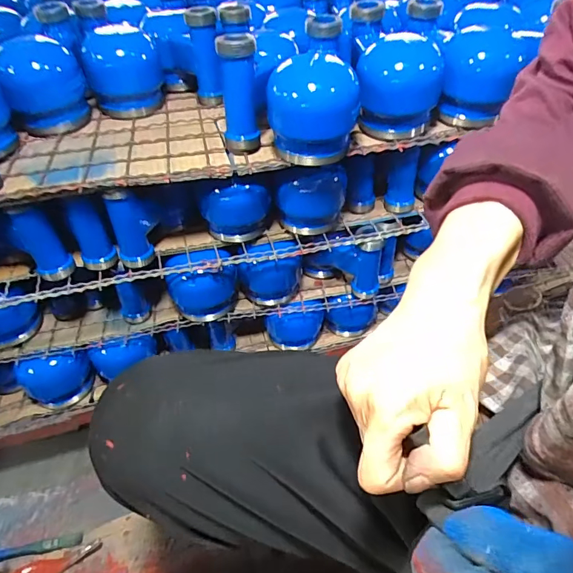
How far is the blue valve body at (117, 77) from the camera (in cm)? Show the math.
Opposite edges: (122, 23), (122, 118)
Physical size: about 12.7 cm
Size in pixels = 118 - 23 = 95 px
Focal length: about 430 px
Distance = focal length * physical size / size in pixels = 430 * 12.7 / 95 = 57.5 cm
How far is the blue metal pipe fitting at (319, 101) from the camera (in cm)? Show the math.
Opposite edges: (312, 50), (312, 166)
Physical size: about 12.3 cm
Size in pixels = 166 - 50 = 116 px
Distance = focal length * physical size / size in pixels = 430 * 12.3 / 116 = 45.6 cm
